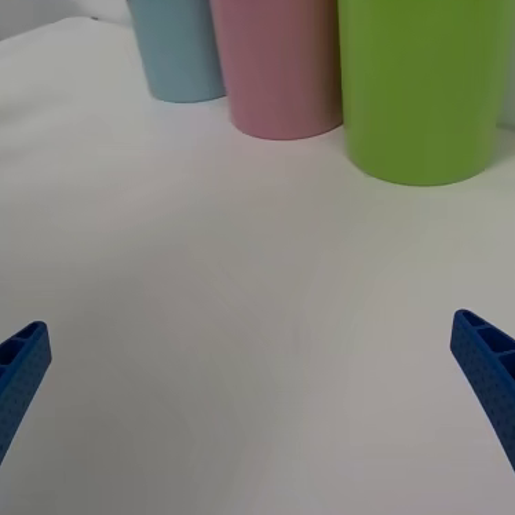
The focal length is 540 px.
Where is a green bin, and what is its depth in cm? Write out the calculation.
Pixel: (426, 24)
Endpoints: (341, 51), (510, 40)
Span in the image = √((510 − 341)² + (51 − 40)²) = 169 px
True span ≈ 14.4 cm
Depth = focal length × true span / span in the image = 540 × 14.4 / 169 = 46.0 cm
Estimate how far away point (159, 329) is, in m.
0.404
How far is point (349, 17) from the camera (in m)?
0.473
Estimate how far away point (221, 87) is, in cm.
72.3
